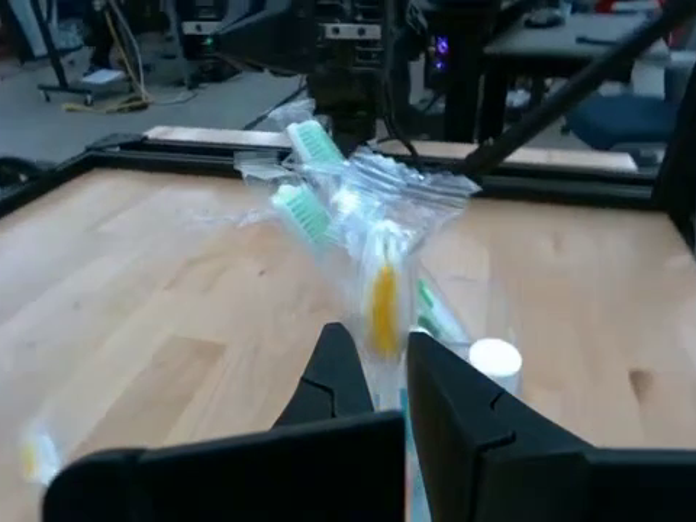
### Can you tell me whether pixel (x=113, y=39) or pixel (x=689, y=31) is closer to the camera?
pixel (x=689, y=31)

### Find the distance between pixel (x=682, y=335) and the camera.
around 34.9 centimeters

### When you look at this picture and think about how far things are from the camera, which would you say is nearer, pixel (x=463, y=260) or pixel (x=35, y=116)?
pixel (x=463, y=260)

